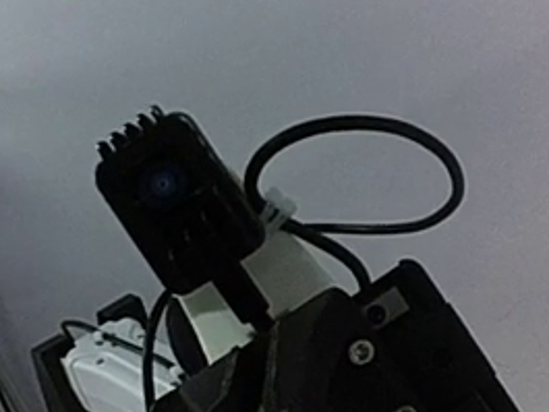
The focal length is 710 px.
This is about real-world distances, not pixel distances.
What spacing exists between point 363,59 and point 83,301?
1.205 feet

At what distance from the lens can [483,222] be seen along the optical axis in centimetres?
63.7

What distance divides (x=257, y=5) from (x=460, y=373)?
49.7 centimetres

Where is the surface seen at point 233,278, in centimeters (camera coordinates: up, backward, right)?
(-2.2, -21.5, -1.3)

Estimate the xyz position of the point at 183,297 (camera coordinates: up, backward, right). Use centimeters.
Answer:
(-2.9, -22.5, -2.9)

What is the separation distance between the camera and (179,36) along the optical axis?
653 mm

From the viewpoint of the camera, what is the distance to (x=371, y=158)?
0.645 metres

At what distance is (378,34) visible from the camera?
0.626 metres

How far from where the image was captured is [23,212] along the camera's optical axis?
2.314 ft

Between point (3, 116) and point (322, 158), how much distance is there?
1.076ft

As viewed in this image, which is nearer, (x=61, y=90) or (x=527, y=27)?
(x=527, y=27)

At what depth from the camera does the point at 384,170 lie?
64.5 cm

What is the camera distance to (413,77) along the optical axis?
2.057 feet

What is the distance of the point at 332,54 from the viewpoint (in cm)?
63.4

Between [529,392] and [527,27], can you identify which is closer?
[527,27]

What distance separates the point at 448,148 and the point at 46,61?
39.8 cm

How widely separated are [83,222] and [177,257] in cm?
50.6

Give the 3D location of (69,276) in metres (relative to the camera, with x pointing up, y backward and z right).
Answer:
(-0.073, -0.708, -0.209)

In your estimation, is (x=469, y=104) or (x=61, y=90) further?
(x=61, y=90)

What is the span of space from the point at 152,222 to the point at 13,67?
1.774ft

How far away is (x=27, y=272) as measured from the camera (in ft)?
2.347
